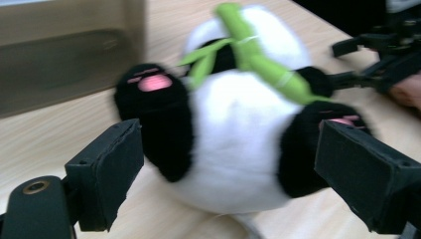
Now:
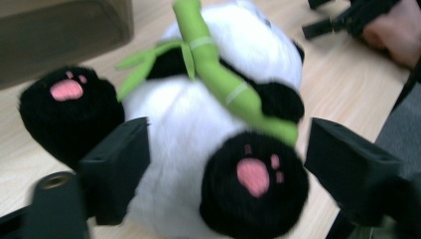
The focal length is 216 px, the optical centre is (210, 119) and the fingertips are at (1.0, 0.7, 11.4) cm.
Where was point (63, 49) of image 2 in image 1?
[70, 81]
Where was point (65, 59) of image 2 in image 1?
[72, 91]
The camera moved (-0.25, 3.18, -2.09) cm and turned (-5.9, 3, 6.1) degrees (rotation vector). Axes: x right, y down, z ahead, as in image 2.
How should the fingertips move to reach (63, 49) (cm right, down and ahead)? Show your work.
Same point in image 1: (70, 81)
Lens distortion: small
With the camera's turn undone = (70, 81) rotated by (5.9, -3, -6.1) degrees = (45, 73)
Shift in y = 73 − 49 = 24 px
Pixels from centre = 73 − 119 = -46 px
Depth = (focal length × move down − pixels from centre × move ahead) / shift = (216 × 3.18 − (-46) × (-2.09)) / 24 = (686.88 − 96.14) / 24 = 590.74 / 24 = 24.6 cm
Right of the camera ≈ -17.0 cm
Down from the camera ≈ -8.1 cm
Offset = (right, down, depth) − fingertips = (-17.0, -8.1, 24.6) − (1.0, 0.7, 11.4) = (-18.0, -8.8, 13.2) cm
Is that point where the fingertips would close? no
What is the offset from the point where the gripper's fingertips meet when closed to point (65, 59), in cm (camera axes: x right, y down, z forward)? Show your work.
Same point in image 1: (72, 91)
Lens distortion: small
With the camera's turn undone = (72, 91) rotated by (5.9, -3, -6.1) degrees = (50, 83)
Shift in y = 83 − 59 = 24 px
Pixels from centre = 83 − 119 = -36 px
Depth = (focal length × move down − pixels from centre × move ahead) / shift = (216 × 3.18 − (-36) × (-2.09)) / 24 = (686.88 − 75.24) / 24 = 611.64 / 24 = 25.5 cm
Right of the camera ≈ -17.3 cm
Down from the camera ≈ -7.2 cm
Offset = (right, down, depth) − fingertips = (-17.3, -7.2, 25.5) − (1.0, 0.7, 11.4) = (-18.3, -7.9, 14.1) cm
Is that point where the fingertips would close? no
